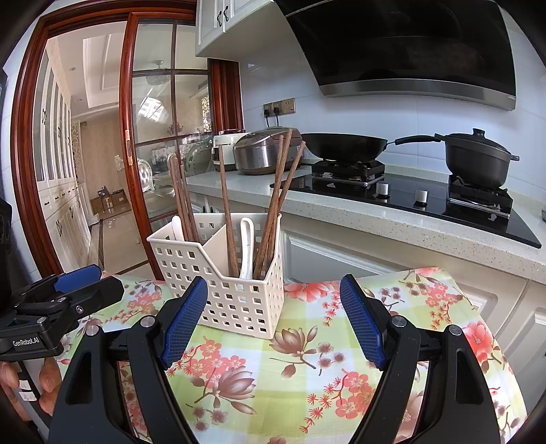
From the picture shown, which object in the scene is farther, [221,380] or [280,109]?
[280,109]

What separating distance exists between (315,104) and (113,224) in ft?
12.984

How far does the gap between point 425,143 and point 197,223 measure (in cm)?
90.4

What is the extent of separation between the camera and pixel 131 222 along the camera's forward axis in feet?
10.215

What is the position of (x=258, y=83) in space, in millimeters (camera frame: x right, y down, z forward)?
(-107, -953, 1177)

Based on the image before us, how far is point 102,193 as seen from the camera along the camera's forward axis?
404.1 cm

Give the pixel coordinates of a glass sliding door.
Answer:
(154,137)

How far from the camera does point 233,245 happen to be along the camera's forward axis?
0.872 feet

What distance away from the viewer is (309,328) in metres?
0.260

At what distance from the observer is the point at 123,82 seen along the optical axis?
2.558ft

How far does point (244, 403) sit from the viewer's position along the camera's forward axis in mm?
162

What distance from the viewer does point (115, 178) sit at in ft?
14.127

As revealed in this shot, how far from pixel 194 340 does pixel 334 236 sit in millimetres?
373

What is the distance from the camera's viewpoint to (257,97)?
122.9 cm

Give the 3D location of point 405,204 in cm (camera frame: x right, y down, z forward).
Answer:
(29.3, -4.7, 40.1)

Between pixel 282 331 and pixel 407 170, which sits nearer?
pixel 282 331

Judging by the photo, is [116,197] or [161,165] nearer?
[161,165]

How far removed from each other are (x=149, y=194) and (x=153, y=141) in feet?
1.129
